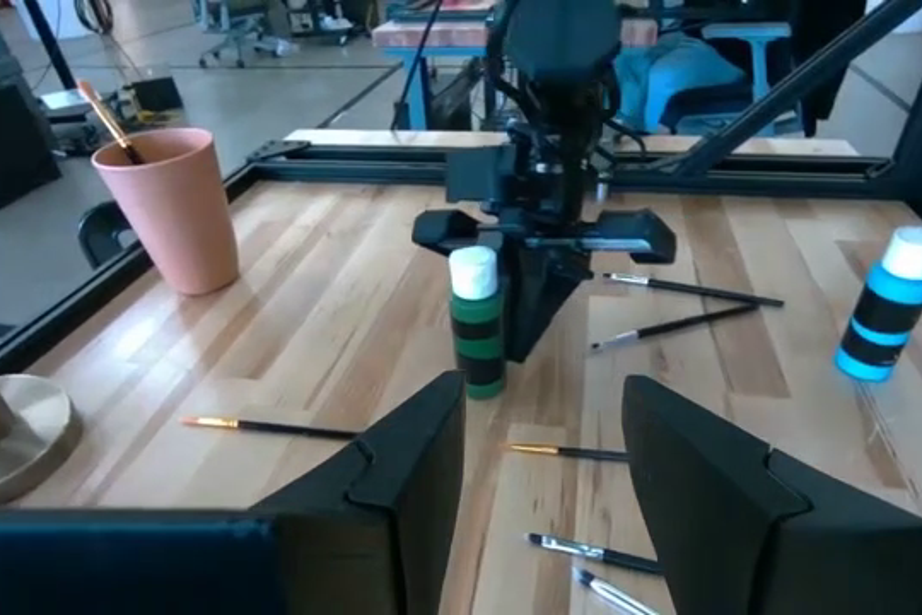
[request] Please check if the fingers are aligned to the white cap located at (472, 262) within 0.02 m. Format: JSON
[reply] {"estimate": false}
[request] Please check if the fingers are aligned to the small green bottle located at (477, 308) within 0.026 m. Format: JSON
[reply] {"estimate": false}
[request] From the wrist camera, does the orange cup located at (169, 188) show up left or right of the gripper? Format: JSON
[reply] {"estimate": "left"}
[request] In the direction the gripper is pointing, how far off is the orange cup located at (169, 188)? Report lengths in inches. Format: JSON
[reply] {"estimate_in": 12.6}
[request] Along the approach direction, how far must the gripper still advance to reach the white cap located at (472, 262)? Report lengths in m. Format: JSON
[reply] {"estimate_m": 0.205}
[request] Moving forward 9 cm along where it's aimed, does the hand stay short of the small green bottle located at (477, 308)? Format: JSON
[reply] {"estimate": true}
